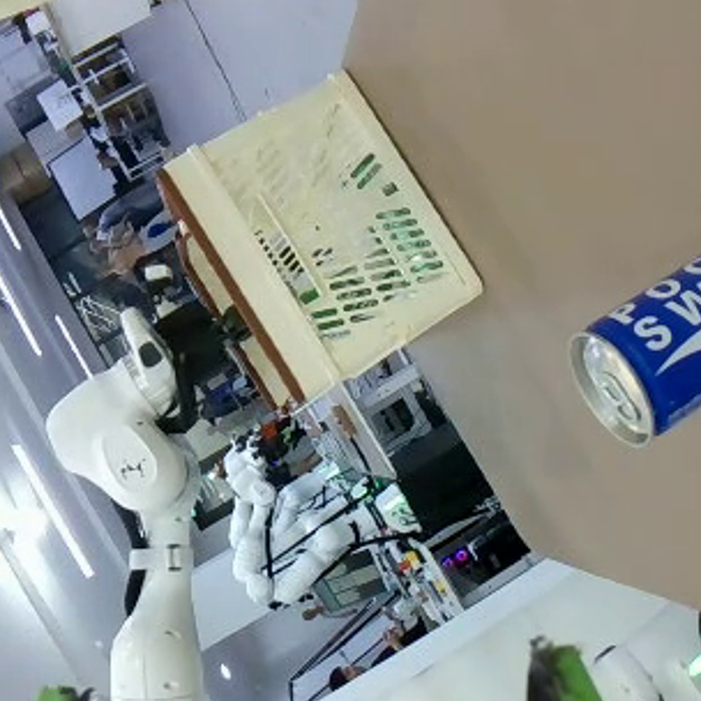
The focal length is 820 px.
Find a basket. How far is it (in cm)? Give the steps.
Position in the image: (323, 240)
Endpoints: (241, 125), (384, 354)
Span in pixels = √((384 − 241)² + (354 − 125)²) = 270 px
Real span ≈ 24.9 cm
Distance = focal length × real span ÷ span in pixels = 820 × 24.9 ÷ 270 = 75.6 cm
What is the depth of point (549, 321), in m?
0.656
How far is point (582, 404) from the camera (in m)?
0.689
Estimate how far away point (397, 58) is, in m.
0.617
